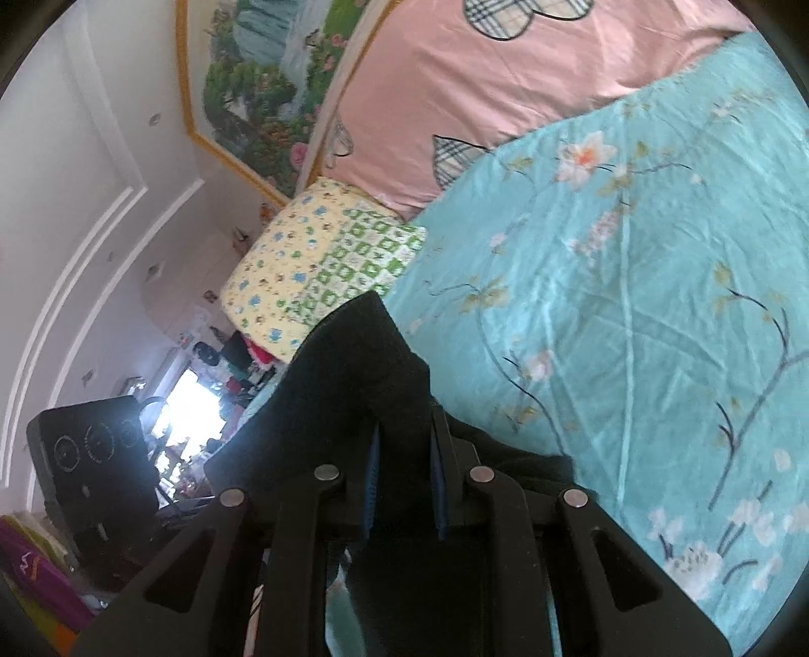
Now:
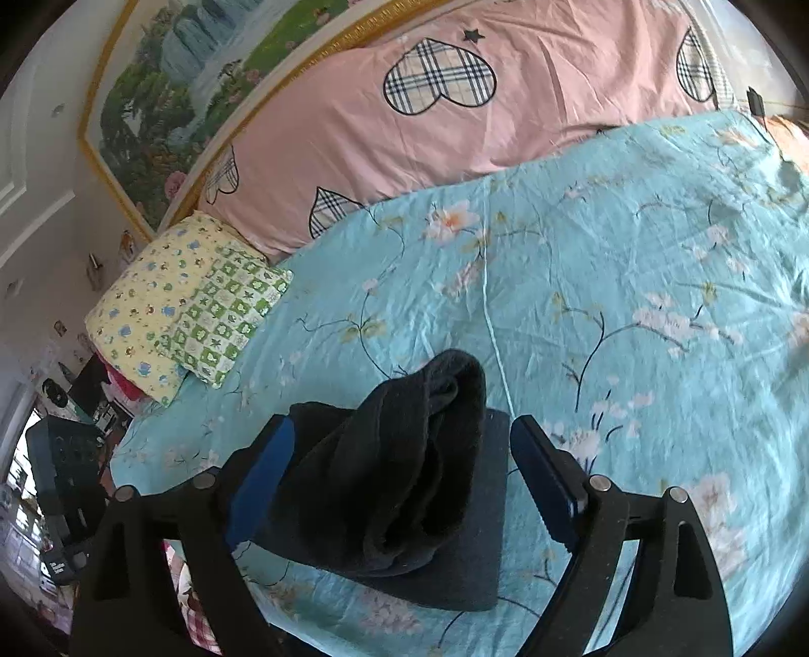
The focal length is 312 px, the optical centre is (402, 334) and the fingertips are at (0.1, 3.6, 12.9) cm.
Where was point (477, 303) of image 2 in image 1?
[613, 270]
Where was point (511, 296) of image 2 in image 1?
[660, 263]
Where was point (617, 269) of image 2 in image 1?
[800, 231]
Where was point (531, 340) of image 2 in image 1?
[680, 343]
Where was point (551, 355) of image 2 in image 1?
[705, 381]
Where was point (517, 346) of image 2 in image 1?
[658, 350]
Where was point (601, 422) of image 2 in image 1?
[736, 542]
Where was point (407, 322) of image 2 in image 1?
[530, 291]
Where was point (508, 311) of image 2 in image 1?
[655, 286]
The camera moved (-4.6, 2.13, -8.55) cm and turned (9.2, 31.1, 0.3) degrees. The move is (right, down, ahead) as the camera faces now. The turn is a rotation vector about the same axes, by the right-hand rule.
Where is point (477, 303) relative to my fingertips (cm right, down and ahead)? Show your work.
Same point in image 1: (613, 270)
Lens distortion: too large to triangulate
Depth ≈ 33.1 cm
Right of the camera ≈ 8.1 cm
Down from the camera ≈ -3.4 cm
From the fingertips = (right, down, depth) - fingertips = (8.1, -3.4, 33.1) - (0.1, 3.6, 12.9) = (8.0, -7.0, 20.2) cm
Is that point where the fingertips would close? no
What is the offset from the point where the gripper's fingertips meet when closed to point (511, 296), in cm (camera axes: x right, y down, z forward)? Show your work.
Same point in image 1: (660, 263)
Lens distortion: too large to triangulate
Depth ≈ 29.7 cm
Right of the camera ≈ 11.0 cm
Down from the camera ≈ -3.8 cm
From the fingertips = (right, down, depth) - fingertips = (11.0, -3.8, 29.7) - (0.1, 3.6, 12.9) = (10.9, -7.4, 16.8) cm
Is that point where the fingertips would close? no
